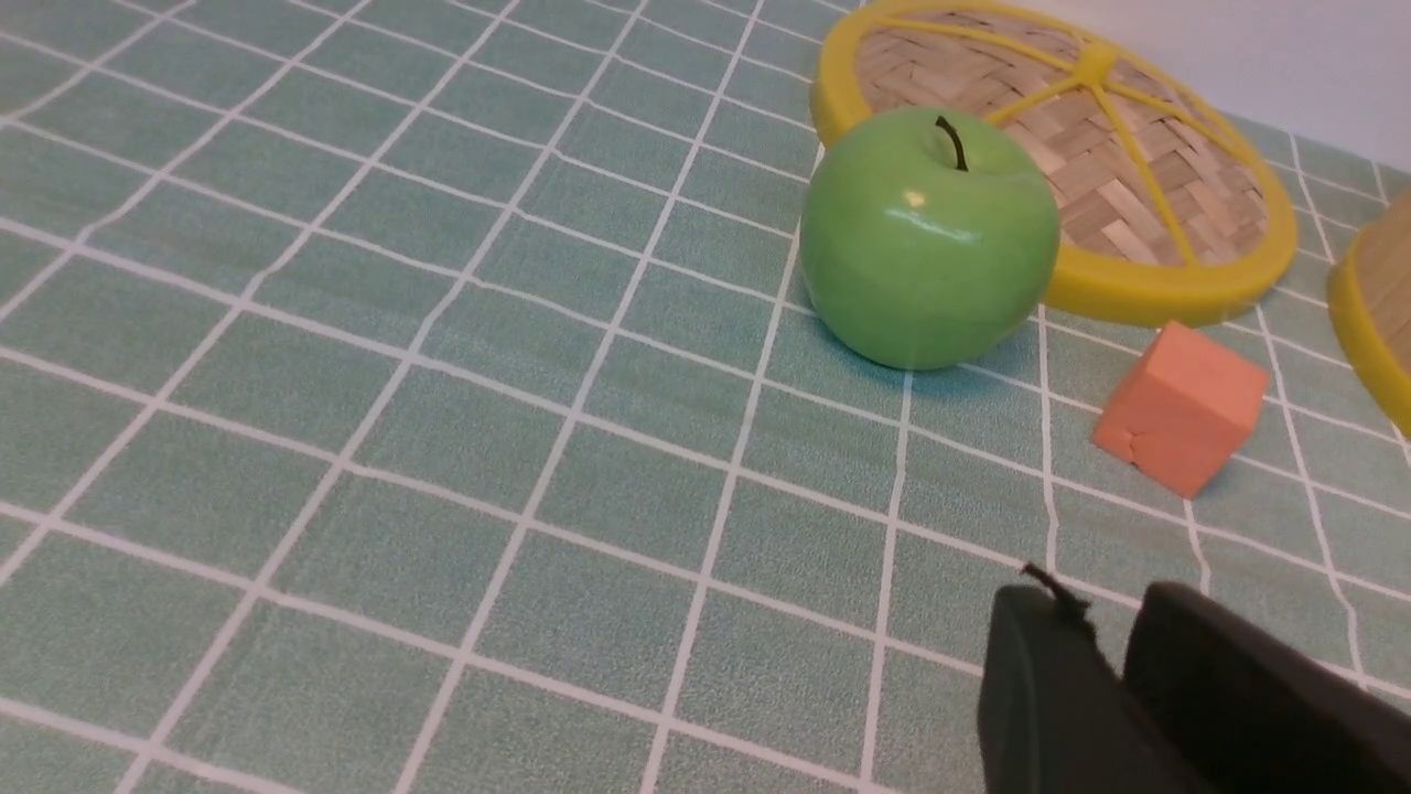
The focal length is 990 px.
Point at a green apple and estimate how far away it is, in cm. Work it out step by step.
Location: (928, 233)
Edges: (930, 108), (930, 368)
Span in the image = 368 - 108 = 260 px
Physical span: about 7.9 cm
Distance = focal length * physical span / span in the image = 990 * 7.9 / 260 = 30.1 cm
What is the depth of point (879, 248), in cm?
28.9
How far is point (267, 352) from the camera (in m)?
0.27
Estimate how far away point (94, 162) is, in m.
0.30
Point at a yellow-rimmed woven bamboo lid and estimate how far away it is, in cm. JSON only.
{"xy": [1169, 191], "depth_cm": 40.5}
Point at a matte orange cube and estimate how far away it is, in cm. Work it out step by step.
Location: (1177, 420)
Edges: (1145, 473), (1222, 346)
Span in the image = sqrt((1222 - 1145)^2 + (473 - 346)^2) = 149 px
Physical span: about 4.7 cm
Distance = focal length * physical span / span in the image = 990 * 4.7 / 149 = 31.2 cm
